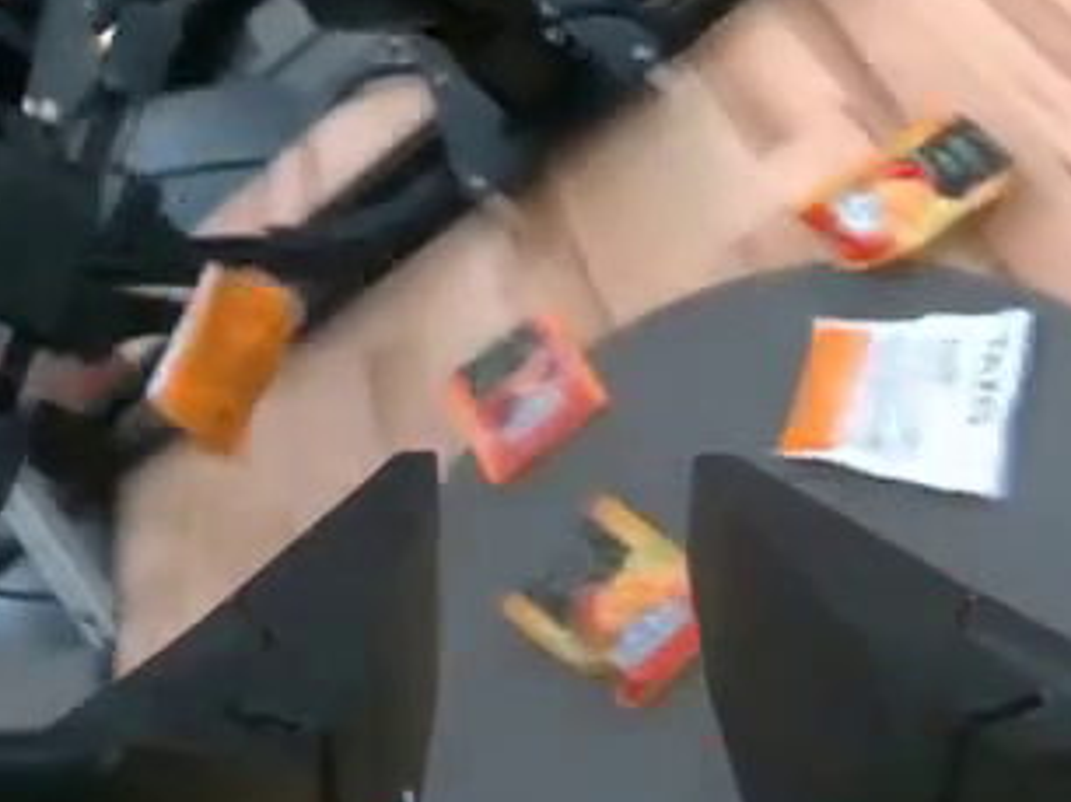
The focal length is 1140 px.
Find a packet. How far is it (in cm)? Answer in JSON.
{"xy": [908, 393], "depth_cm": 39.8}
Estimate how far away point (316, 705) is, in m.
0.06
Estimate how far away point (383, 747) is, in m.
0.07
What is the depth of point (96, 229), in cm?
37.7
